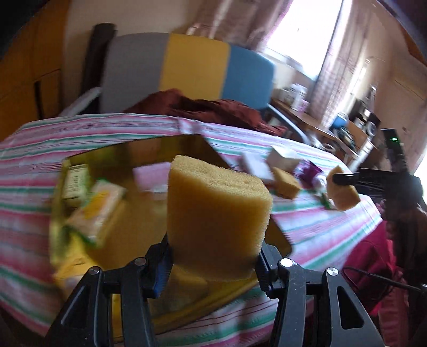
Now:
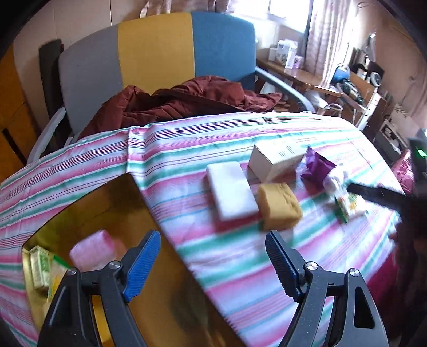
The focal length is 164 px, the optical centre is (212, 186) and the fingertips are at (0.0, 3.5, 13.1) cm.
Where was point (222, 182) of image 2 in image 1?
[251, 161]
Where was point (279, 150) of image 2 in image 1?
[286, 152]
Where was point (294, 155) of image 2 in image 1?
[296, 158]
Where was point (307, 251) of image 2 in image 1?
[303, 215]
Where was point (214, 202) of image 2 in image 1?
[246, 172]
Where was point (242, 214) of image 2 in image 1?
[265, 180]
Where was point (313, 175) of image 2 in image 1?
[306, 176]
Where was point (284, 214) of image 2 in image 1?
[291, 184]
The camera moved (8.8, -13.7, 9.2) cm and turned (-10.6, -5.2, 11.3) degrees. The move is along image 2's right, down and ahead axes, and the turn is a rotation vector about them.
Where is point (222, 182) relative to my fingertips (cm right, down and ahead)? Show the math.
In image 1: (251, 161)
Lens distortion: small
Corrected for the turn = (251, 161) rotated by (10.6, 5.2, -11.3) degrees = (260, 118)
Shift in y = 118 - 182 = -64 px
Pixels from centre = 118 - 186 = -68 px
Depth = (focal length × move down - pixels from centre × move ahead) / shift = (164 × (-13.7) - (-68) × 9.2) / (-64) = (-2246.8 - (-625.6)) / (-64) = -1621.2 / (-64) = 25.3 cm
Right of the camera = (x - centre x) × depth / focal length = (222 - 212) × 25.3 / 164 = 1.5 cm
Down from the camera = (y - centre y) × depth / focal length = (182 - 186) × 25.3 / 164 = -0.6 cm
From the fingertips = (right, down, depth) - fingertips = (1.5, -0.6, 25.3) - (0.0, 3.5, 13.1) = (1.5, -4.1, 12.2) cm
Between the fingers? no
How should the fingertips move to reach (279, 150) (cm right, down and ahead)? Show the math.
In image 1: (286, 152)
Lens distortion: too large to triangulate
Depth by eye ≈ 26.1 cm
Right of the camera ≈ 11.5 cm
Down from the camera ≈ -6.3 cm
From the fingertips = (right, down, depth) - fingertips = (11.5, -6.3, 26.1) - (0.0, 3.5, 13.1) = (11.5, -9.8, 13.0) cm
Between the fingers? no
